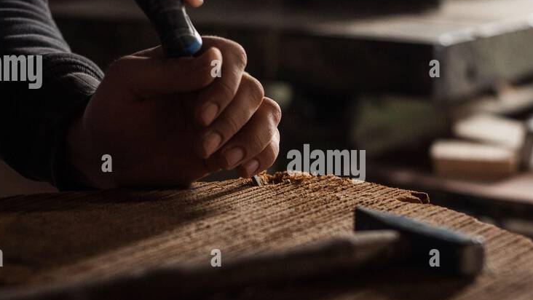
Estimate how far from the lens the hammer seen at column 232, row 275 is. Give it in m. Round it. Answer in a sentence.
It's about 0.86 m away.

Check whether the distance from the camera to the wooden block seen at column 472, row 161 is below 4 m.
yes

Please determine how far apart the hammer head seen at column 427, row 240 and the spot at pixel column 196, row 60 are. Give it in m. Round it. Tell me briefly.
0.23 m or so.

am i right that the hammer head seen at column 427, row 240 is further from camera than the spot at pixel column 186, row 132
no

Give the depth of the chisel seen at column 169, row 17 relative to the camera. Give it in m. Round it. Tell me briefly.
1.03 m.

The spot at pixel column 196, row 60 is how far from the camera, in m? Round it. Tell me briefly.
1.04 m from the camera.

Tell me the distance from the viewpoint to the spot at pixel column 185, row 56. Give it in m. Round it. Tell me briefly.
Roughly 1.05 m from the viewpoint.

Is the camera more than 0.4 m away from the spot at pixel column 189, row 49?
yes

